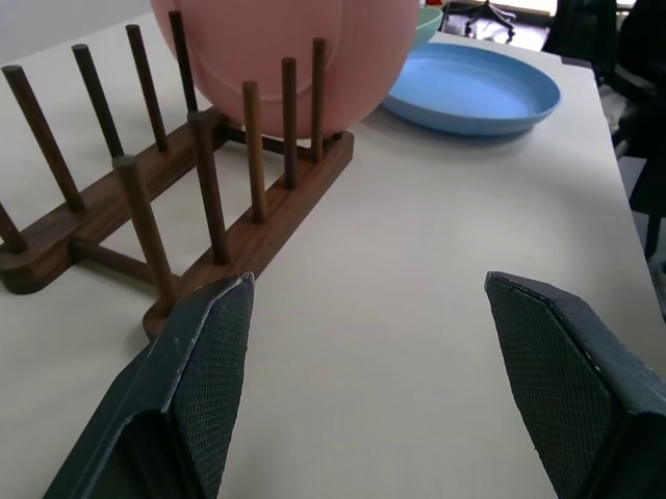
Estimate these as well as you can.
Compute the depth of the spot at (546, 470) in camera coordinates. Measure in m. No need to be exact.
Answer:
0.08m
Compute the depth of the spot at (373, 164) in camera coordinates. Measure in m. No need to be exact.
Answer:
0.31m
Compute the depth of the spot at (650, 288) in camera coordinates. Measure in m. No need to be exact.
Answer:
0.24m
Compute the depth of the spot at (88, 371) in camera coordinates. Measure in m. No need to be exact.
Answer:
0.17m
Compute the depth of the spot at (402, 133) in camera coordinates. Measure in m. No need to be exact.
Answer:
0.35m
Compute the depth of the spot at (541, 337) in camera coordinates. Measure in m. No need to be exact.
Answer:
0.08m
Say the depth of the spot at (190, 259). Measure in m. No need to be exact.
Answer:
0.23m
